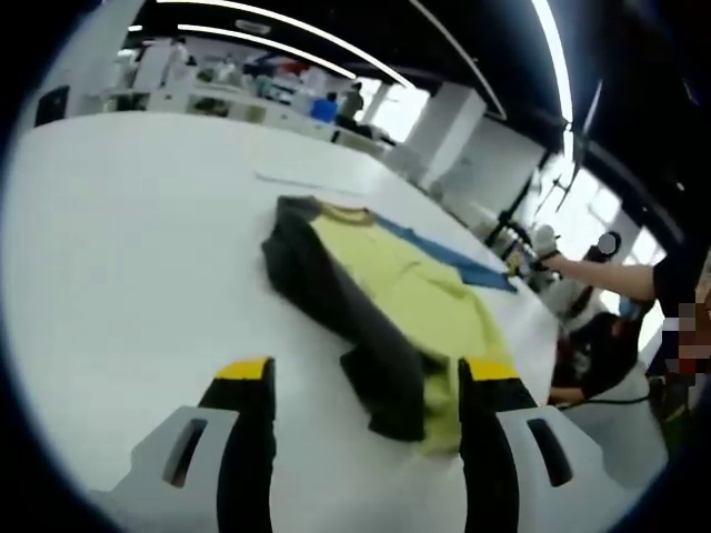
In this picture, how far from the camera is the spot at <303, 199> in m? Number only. 0.35
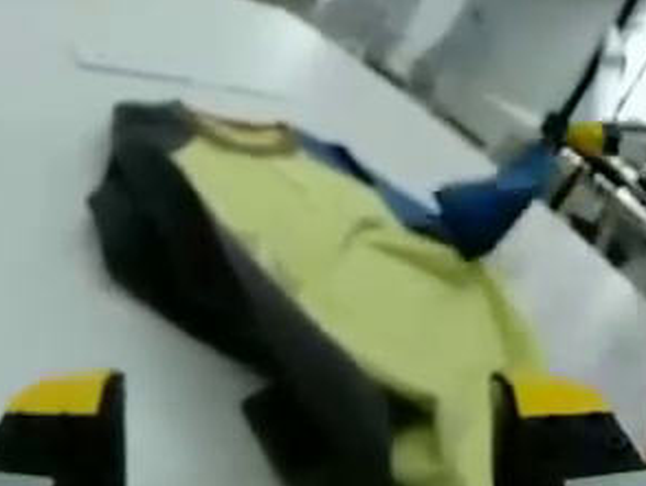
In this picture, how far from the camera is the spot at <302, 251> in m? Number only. 0.31
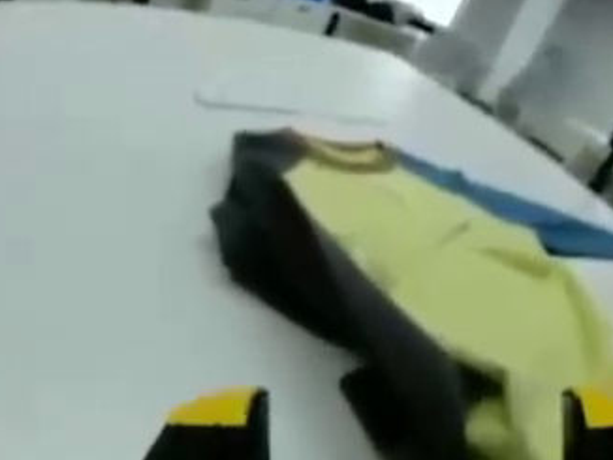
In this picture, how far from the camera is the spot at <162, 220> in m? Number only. 0.26
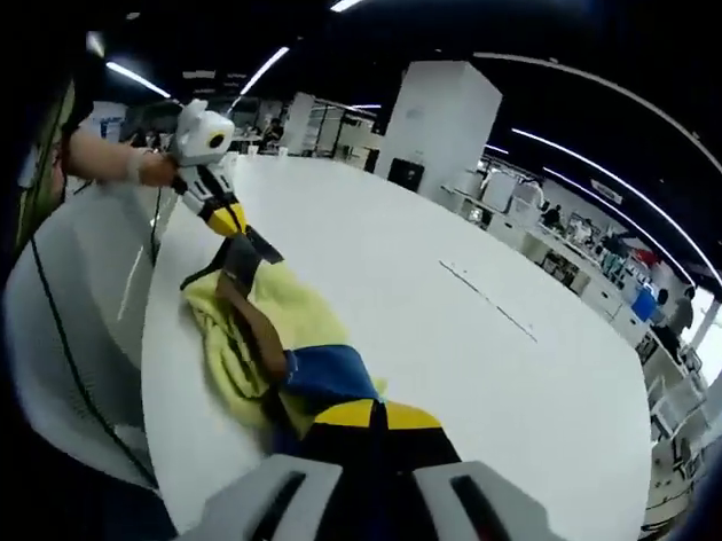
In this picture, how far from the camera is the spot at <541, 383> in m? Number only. 0.26
